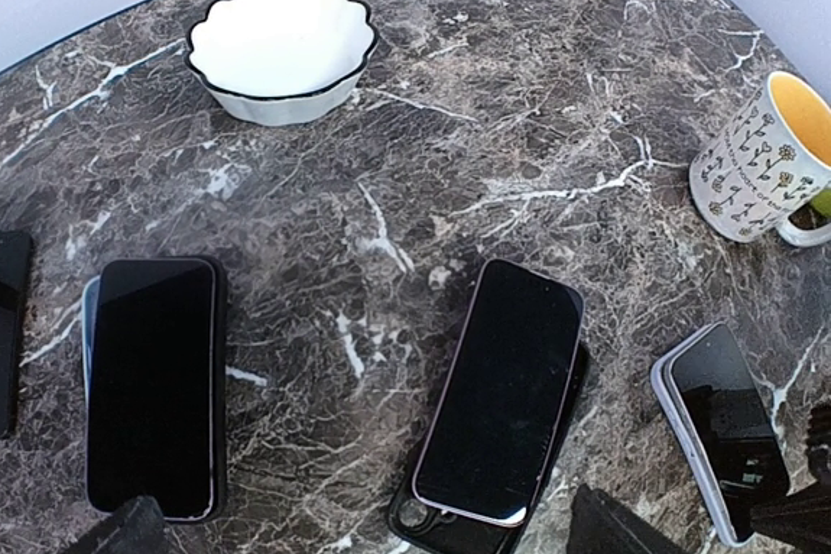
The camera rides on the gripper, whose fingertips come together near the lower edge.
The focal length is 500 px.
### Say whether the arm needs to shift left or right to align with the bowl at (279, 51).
left

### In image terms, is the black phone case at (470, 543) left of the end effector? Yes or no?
no

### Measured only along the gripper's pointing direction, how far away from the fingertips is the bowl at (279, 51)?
13.4 in

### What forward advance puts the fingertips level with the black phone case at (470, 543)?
3.8 in

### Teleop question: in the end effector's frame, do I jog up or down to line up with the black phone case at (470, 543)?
down

